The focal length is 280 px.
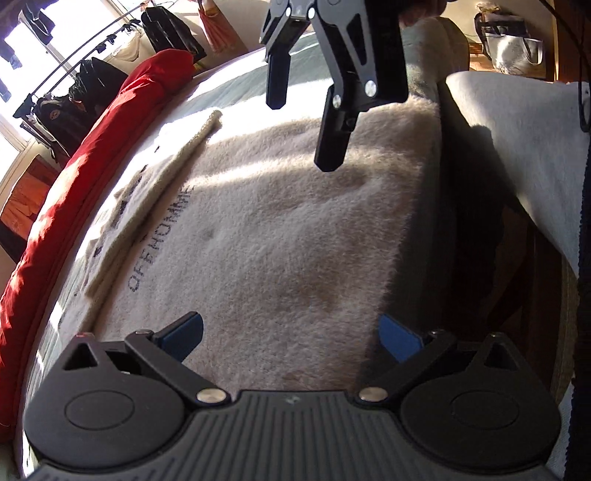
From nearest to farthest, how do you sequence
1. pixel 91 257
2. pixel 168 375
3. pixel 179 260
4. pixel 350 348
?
1. pixel 168 375
2. pixel 350 348
3. pixel 179 260
4. pixel 91 257

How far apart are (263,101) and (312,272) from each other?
12.91 inches

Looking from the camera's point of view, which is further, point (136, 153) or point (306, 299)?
point (136, 153)

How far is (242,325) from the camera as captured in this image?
0.193 m

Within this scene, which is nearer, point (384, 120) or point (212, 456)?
point (212, 456)

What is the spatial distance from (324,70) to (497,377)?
459 millimetres

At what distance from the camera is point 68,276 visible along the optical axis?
1.755 feet

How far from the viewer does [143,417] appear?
0.047 meters

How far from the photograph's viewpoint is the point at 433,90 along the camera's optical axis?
0.282 metres

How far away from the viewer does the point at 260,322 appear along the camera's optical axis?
0.617ft

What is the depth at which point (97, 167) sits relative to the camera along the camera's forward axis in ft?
2.230

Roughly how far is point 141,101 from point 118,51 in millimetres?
1911

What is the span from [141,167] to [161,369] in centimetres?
50.0

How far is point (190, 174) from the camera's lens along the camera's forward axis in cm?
35.5

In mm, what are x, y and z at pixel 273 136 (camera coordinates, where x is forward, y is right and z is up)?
(307, -23, 135)

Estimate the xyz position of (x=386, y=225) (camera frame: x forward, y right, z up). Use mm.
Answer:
(189, 67, 18)

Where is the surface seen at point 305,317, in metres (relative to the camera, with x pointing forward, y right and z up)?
(0.177, 0.008, -0.044)

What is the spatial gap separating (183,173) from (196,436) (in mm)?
382

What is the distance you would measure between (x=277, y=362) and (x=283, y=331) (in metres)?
0.021

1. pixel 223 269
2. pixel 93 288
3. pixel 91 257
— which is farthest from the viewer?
pixel 91 257

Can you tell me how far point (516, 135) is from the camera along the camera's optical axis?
0.624ft

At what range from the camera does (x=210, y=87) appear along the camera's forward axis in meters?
0.675

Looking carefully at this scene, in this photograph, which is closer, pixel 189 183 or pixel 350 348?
pixel 350 348
